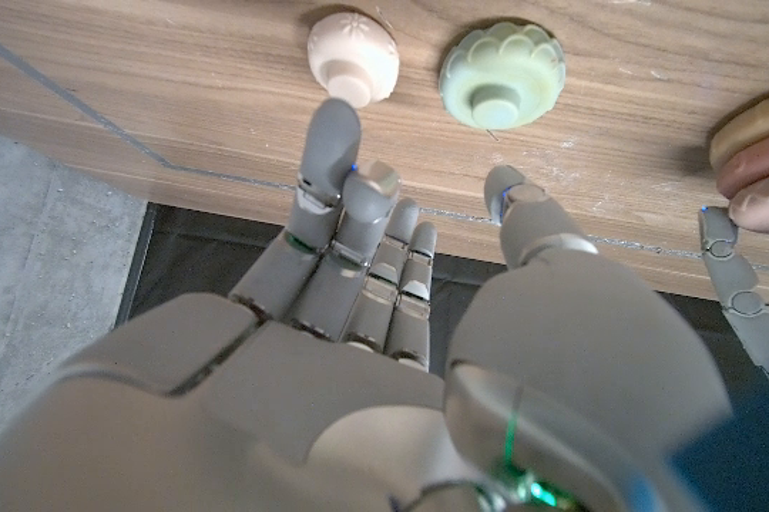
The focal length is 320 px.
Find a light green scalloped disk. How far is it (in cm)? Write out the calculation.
Position in the image: (504, 68)
Edge pixels: (440, 75), (564, 75)
Span in the image = 564 - 440 = 124 px
True span ~ 6.0 cm
Depth = focal length * true span / span in the image = 320 * 6.0 / 124 = 15.5 cm
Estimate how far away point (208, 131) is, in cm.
30.9
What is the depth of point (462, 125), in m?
0.233
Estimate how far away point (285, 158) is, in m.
0.338
